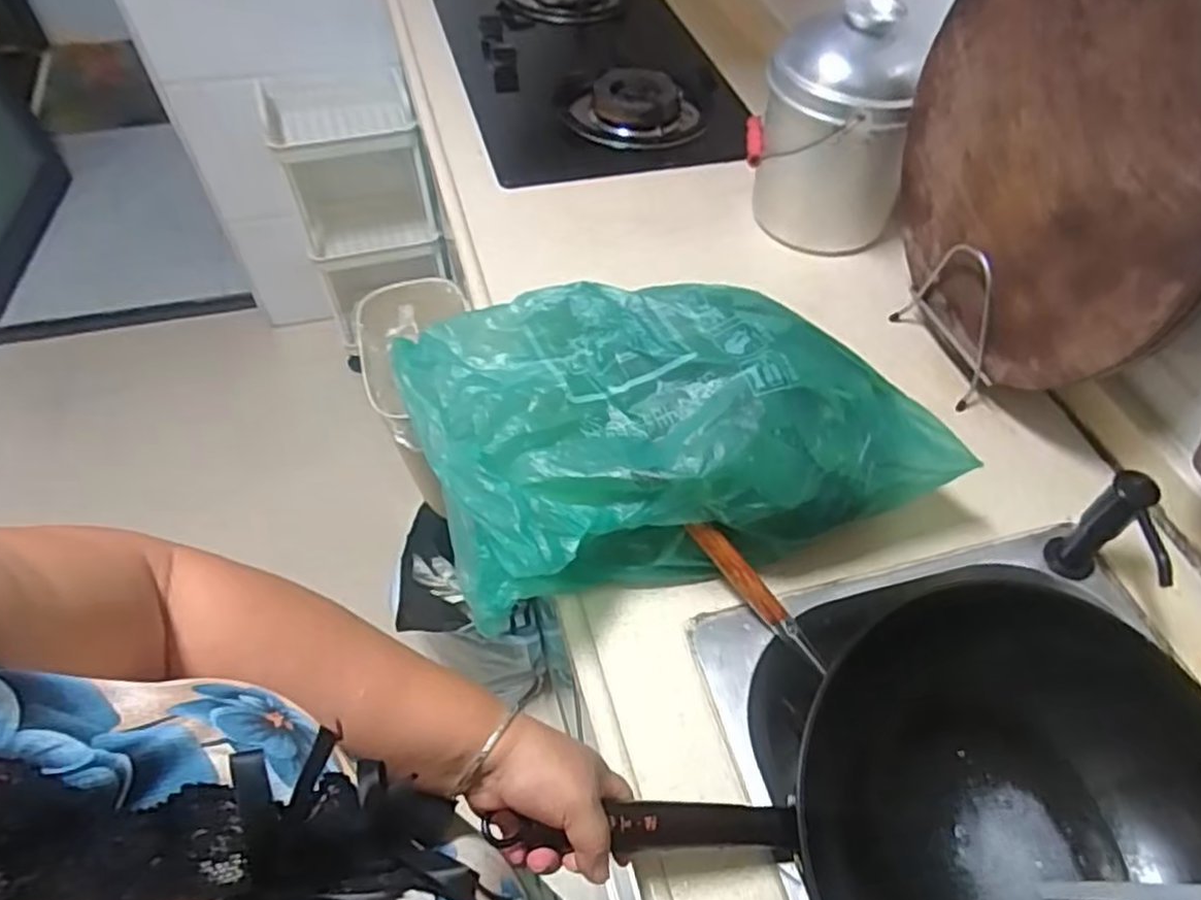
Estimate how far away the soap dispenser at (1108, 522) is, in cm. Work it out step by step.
Edge pixels: (1042, 555), (1170, 555)
Physical span ≈ 10.9 cm
Apparent span = 1170 - 1042 = 128 px
Focal length ≈ 730 px
Distance from the camera = focal length * physical span / apparent span = 730 * 10.9 / 128 = 62.2 cm
